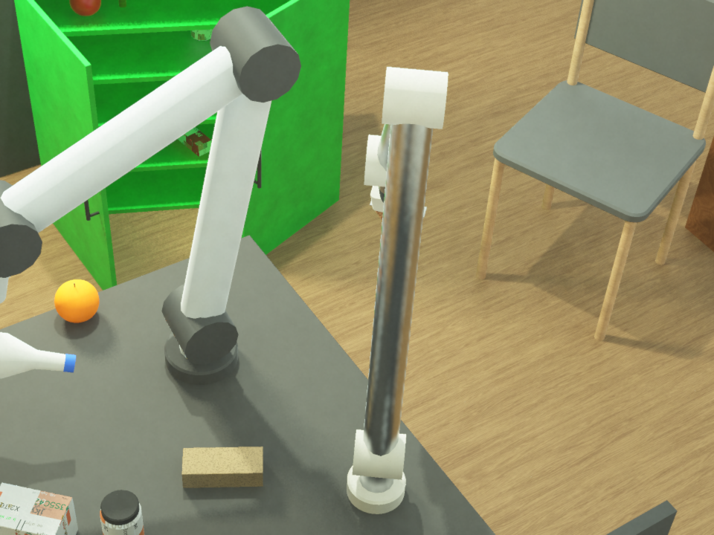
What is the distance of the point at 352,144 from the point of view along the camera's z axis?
3946mm

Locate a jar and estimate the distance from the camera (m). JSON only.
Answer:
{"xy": [121, 514], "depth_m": 1.962}

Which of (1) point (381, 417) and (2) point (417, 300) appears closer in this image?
(1) point (381, 417)

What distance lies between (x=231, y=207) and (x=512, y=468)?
4.254ft

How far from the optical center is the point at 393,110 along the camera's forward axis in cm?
167.0

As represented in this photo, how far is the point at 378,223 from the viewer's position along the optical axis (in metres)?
3.685

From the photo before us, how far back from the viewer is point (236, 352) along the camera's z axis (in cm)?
232.2

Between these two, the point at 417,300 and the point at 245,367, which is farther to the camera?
the point at 417,300

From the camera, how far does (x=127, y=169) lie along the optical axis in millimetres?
1908

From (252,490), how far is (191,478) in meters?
0.107

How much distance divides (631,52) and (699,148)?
30.8cm

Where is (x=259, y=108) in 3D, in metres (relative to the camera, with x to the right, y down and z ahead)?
(-0.153, -0.249, 1.959)

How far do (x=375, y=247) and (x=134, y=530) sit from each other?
1744mm

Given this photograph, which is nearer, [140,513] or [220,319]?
[140,513]

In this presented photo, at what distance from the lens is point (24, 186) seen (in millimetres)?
1879

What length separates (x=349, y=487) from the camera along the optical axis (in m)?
2.116

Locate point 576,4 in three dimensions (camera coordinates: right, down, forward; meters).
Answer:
(0.810, -0.969, 4.604)

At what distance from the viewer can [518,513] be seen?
116.94 inches
